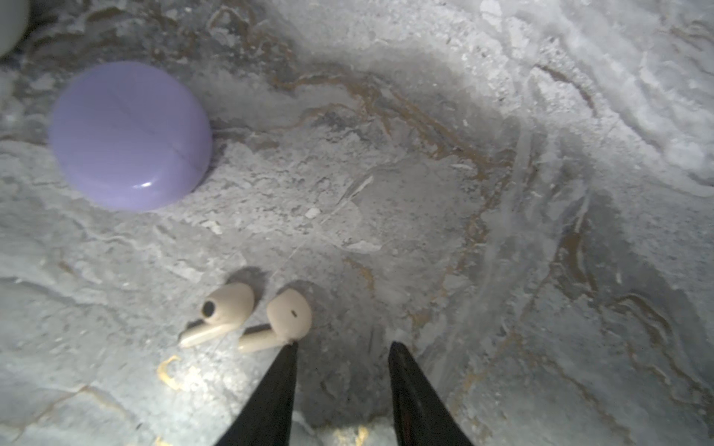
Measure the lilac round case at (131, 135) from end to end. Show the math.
True span ≈ 4.8 cm
Opposite edges: (86, 196), (174, 79)
Apparent span = √((174 − 86)² + (196 − 79)²) = 146 px
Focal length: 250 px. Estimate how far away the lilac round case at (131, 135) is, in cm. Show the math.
Distance = focal length × true span ÷ apparent span = 250 × 4.8 ÷ 146 = 8.2 cm
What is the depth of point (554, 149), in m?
0.12
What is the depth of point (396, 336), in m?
0.11
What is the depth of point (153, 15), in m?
0.11
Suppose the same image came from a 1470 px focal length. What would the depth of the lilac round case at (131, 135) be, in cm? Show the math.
Distance = focal length × true span ÷ apparent span = 1470 × 4.8 ÷ 146 = 48.3 cm
